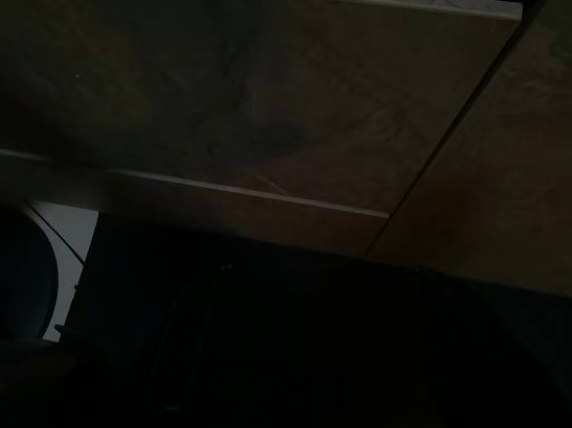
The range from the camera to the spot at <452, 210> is 32.4 cm.
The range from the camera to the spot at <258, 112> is 23.1 cm.
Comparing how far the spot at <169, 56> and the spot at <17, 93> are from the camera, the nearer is the spot at <169, 56>.
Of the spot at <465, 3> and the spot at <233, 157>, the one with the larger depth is the spot at <233, 157>.
